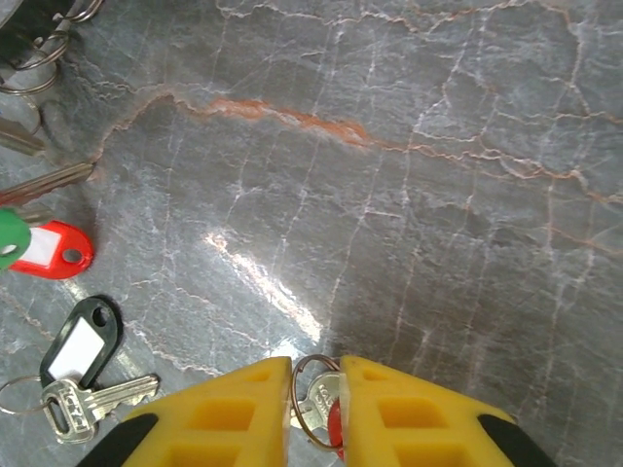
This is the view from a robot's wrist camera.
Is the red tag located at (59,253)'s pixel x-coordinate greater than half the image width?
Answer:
No.
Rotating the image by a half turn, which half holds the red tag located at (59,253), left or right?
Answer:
Right.
